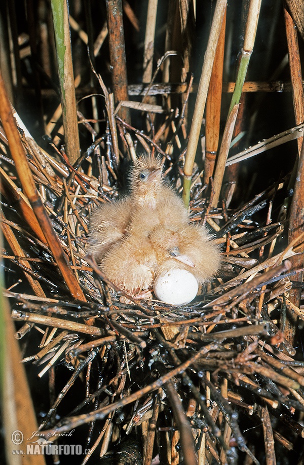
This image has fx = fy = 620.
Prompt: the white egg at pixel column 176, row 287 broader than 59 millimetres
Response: no

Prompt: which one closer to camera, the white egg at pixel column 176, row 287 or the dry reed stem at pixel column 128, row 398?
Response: dry reed stem

